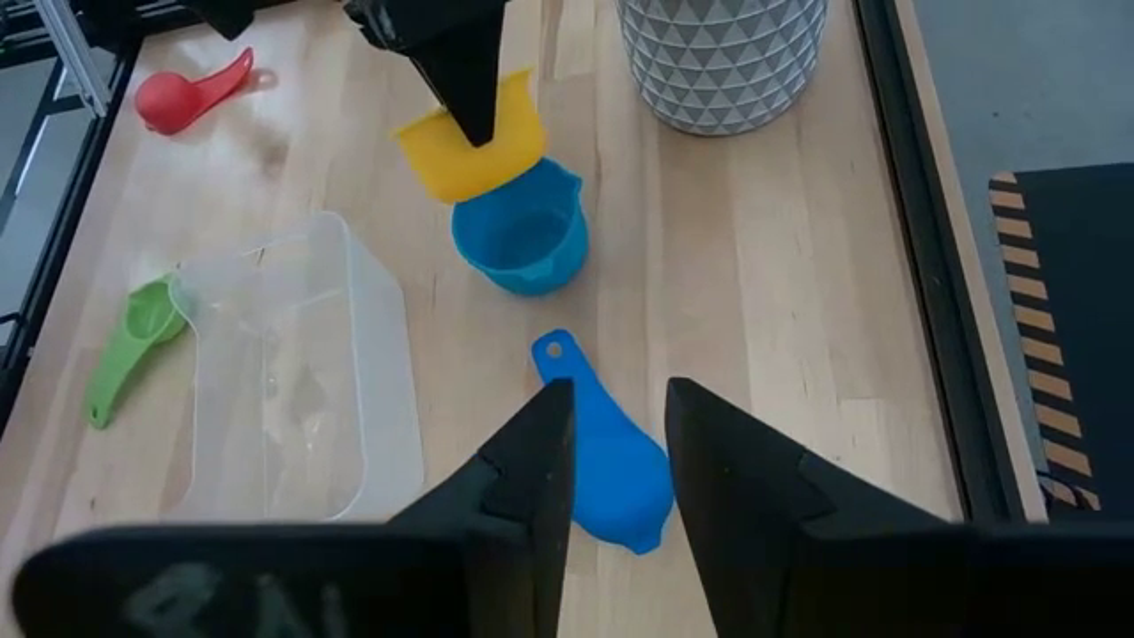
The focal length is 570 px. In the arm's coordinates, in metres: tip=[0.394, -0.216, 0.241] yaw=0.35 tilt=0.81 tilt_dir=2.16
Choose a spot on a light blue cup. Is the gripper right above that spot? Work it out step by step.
Light blue cup: at (518, 224)
Spot straight below the gripper: (686, 519)
Gap right in the image ≈ -0.099 m
Gap up in the image ≈ 0.195 m
Image right, in the arm's axes = (cos(yaw), sin(yaw)) = (cos(0.35), sin(0.35)) = (0.939, 0.343)
Image up, in the arm's axes = (-sin(yaw), cos(yaw)) = (-0.343, 0.939)
Move = gap right × image right + gap up × image up = -0.099 × (0.939, 0.343) + 0.195 × (-0.343, 0.939) = (-0.160, 0.149) m
Target = tip + move = (0.394, -0.216) + (-0.160, 0.149) = (0.234, -0.067) m
Length of the move = √((-0.160)² + 0.149²) = 0.219 m
Lined up (within 0.02 m)? 0.219 ≥ 0.02, so no
